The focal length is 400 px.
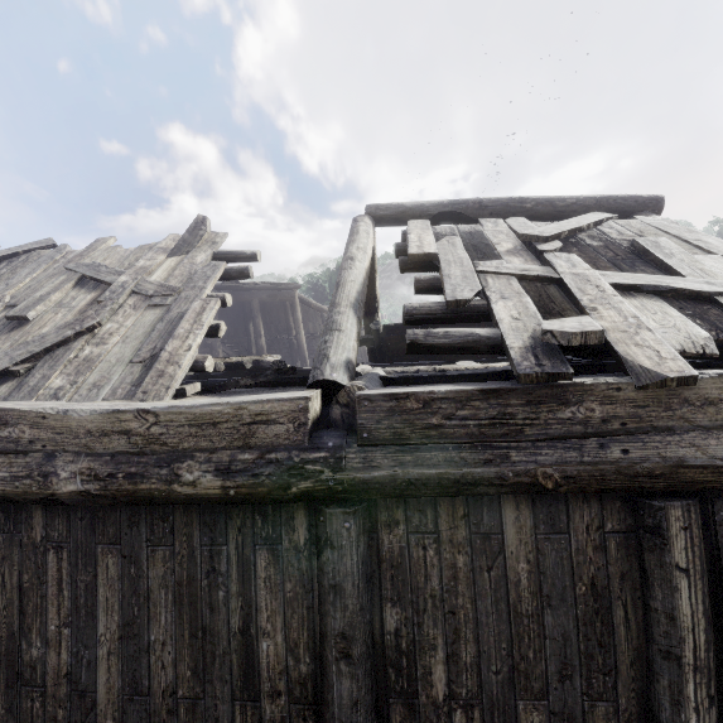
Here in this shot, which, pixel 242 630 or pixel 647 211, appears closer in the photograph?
pixel 242 630

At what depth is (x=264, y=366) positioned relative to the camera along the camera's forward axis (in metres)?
9.61

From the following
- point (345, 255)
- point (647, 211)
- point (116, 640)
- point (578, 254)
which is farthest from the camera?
point (647, 211)

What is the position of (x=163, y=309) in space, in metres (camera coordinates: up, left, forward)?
(0.75, 2.91, 5.86)

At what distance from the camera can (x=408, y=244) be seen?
18.6ft

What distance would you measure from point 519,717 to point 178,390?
14.2 feet

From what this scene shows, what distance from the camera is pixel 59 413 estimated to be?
3437 millimetres

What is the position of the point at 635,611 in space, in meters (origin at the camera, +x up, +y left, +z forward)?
(-1.81, -1.98, 2.93)

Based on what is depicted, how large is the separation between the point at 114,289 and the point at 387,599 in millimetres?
5908

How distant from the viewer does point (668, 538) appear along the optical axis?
2809 millimetres

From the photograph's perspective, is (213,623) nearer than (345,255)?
Yes

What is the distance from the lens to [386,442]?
3.14m

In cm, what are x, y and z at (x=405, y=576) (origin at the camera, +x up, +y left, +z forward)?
(-167, -34, 309)

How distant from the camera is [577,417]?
2985 millimetres

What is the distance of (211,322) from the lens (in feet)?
18.0

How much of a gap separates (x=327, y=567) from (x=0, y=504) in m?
2.99

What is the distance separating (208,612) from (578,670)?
2881 millimetres

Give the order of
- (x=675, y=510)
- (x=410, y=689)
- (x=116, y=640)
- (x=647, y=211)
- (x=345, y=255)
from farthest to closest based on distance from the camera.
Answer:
(x=647, y=211) > (x=345, y=255) > (x=116, y=640) > (x=410, y=689) > (x=675, y=510)

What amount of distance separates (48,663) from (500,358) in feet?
28.9

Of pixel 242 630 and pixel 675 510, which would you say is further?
pixel 242 630

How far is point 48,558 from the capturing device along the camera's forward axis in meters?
3.41

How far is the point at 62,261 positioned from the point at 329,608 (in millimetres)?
7750

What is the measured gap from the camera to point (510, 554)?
3010 mm
